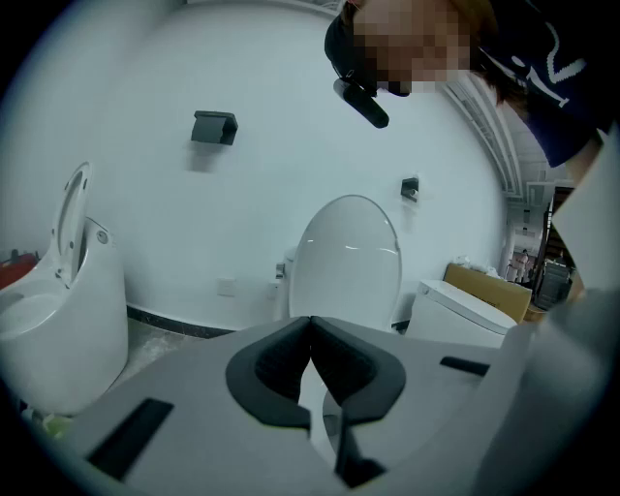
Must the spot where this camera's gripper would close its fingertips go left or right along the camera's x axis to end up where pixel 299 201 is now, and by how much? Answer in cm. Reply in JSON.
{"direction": "left", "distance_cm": 5.4}

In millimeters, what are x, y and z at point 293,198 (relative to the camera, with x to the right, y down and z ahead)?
(-78, -230, 670)

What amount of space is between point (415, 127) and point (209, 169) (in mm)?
1410

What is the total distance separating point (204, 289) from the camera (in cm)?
63.1

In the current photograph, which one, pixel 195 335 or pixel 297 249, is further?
pixel 195 335

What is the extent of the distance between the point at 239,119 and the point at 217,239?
0.599m

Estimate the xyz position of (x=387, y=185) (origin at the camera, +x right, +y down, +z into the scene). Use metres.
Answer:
(0.474, -0.374, 0.796)

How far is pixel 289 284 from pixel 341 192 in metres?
0.565

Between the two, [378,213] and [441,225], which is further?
[441,225]

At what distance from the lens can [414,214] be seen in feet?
2.948

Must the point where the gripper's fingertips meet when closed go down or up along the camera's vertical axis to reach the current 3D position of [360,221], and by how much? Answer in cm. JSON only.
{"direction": "up", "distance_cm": 13.0}

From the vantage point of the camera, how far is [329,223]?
401mm

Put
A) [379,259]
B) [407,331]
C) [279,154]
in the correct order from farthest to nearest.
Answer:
1. [407,331]
2. [279,154]
3. [379,259]

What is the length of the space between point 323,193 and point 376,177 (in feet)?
1.176

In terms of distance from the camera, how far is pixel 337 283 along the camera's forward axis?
1.320ft

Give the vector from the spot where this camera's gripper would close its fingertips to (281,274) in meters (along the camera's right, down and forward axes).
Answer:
(-0.086, 0.025, 0.291)

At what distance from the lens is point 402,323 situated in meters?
1.077

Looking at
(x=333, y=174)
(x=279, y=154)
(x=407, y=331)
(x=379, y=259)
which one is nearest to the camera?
(x=379, y=259)

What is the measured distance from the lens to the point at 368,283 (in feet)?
1.394

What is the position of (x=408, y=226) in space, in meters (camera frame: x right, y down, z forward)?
(0.685, -0.142, 0.898)

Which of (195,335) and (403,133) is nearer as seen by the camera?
(195,335)

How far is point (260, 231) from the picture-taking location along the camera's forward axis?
657 millimetres

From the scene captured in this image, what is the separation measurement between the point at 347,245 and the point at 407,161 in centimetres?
90.6

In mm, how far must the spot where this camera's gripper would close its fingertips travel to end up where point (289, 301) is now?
280

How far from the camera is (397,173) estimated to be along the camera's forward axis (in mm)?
806

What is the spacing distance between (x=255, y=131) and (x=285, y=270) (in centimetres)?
66.8

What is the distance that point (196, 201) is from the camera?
0.562 m
